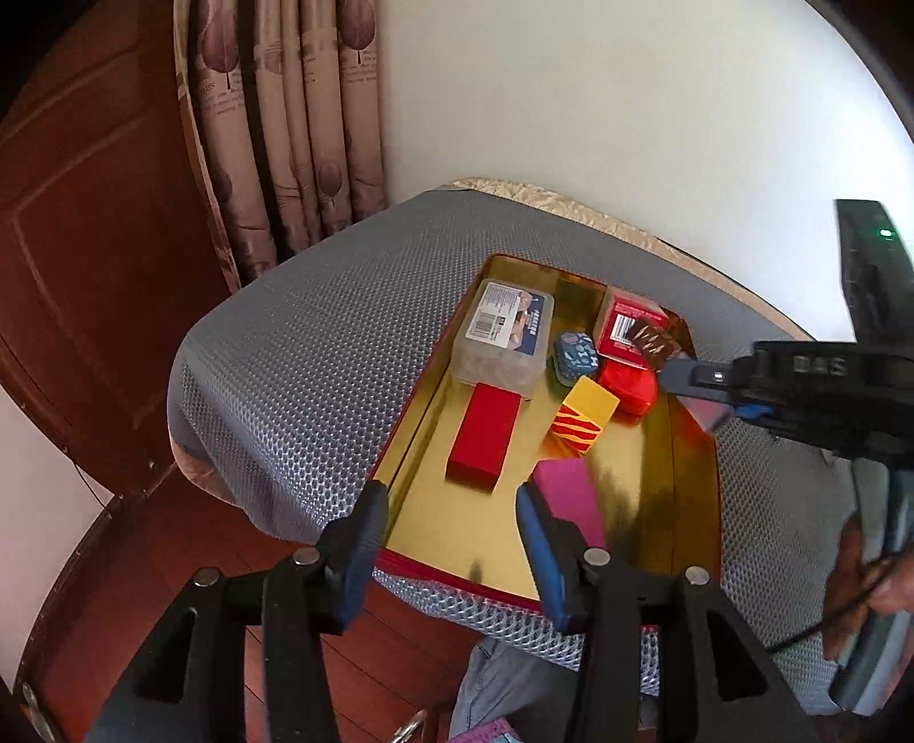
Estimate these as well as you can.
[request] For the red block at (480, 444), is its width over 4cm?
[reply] No.
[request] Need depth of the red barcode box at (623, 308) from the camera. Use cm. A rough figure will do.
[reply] 22
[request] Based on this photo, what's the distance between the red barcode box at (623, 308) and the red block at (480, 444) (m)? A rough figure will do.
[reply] 0.14
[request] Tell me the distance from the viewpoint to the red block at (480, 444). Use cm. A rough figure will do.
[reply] 20
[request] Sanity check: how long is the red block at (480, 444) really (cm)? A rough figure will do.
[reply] 6
